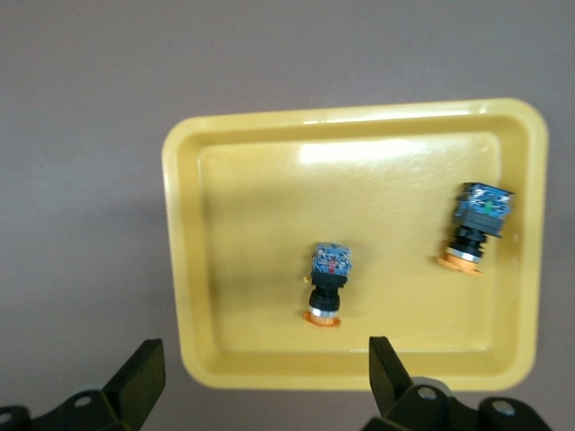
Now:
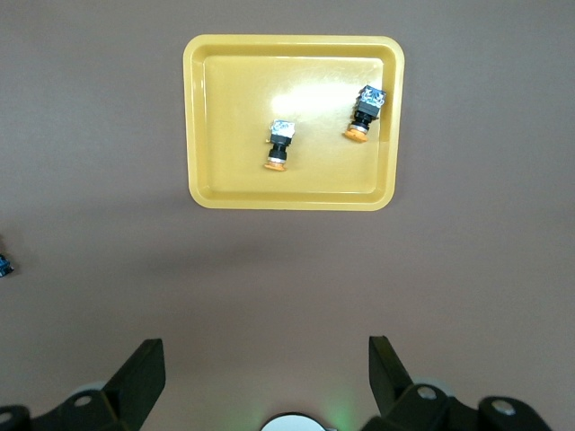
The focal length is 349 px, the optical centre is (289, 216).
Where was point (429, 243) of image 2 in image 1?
out of view
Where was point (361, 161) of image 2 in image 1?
[465, 299]
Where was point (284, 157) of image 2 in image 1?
[336, 306]
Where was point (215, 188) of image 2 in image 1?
[225, 346]
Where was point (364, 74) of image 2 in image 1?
[465, 160]
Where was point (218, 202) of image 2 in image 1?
[230, 379]
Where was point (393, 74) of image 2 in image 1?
[524, 160]
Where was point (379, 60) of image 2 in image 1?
[493, 136]
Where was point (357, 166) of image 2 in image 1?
[458, 308]
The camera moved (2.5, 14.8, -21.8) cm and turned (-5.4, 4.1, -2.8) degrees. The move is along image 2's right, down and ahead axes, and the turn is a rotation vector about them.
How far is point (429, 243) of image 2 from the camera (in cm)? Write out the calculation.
Match in image 1: out of view, so can't triangulate
Depth by eye: about 60.0 cm
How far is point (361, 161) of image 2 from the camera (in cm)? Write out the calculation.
Match in image 1: (465, 299)
Lens distortion: small
Without the rotation = (465, 299) rotated by (5.4, -4.1, 2.8) degrees = (429, 270)
Disparity in y = 270 - 161 = 109 px
Pixels from centre = 270 - 216 = 54 px
Depth = (focal length * move down - pixels from centre * move ahead) / disparity = (349 * 14.8 - 54 * (-21.8)) / 109 = (5165.2 - (-1177.2)) / 109 = 6342.4 / 109 = 58.2 cm
